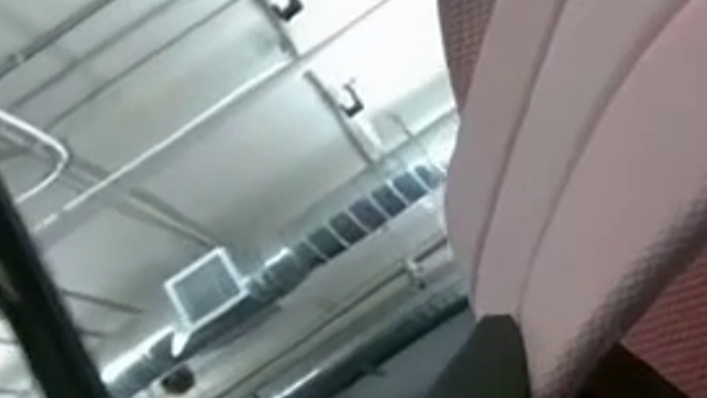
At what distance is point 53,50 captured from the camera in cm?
277.4

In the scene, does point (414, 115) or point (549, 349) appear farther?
point (414, 115)

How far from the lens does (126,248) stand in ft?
12.86

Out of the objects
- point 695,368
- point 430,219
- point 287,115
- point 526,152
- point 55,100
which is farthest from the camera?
point 430,219

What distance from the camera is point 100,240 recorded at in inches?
149.17

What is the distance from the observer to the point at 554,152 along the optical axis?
0.346 feet

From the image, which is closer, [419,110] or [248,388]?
[419,110]

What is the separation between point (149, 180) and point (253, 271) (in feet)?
2.58

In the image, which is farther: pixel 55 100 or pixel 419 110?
pixel 419 110

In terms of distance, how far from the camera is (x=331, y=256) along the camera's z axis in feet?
13.86

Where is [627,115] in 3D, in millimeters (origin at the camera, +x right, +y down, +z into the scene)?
(30, -9, 88)

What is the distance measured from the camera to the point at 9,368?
4.24 m

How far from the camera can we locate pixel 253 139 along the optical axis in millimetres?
3738

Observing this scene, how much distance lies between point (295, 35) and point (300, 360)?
2543 mm

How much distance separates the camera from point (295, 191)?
4239mm

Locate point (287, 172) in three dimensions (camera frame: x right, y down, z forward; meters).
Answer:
(-0.305, -0.123, 4.087)

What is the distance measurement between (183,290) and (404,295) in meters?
1.53

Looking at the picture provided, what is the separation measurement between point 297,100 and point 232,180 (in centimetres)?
51.6

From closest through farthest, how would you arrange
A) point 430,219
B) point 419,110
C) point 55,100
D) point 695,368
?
point 695,368 < point 55,100 < point 419,110 < point 430,219

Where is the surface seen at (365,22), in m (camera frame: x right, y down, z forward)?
(0.056, -0.712, 3.412)

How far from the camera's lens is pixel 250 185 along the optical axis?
401.2 centimetres

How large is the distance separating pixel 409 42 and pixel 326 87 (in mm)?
419

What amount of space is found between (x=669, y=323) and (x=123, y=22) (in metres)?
2.85
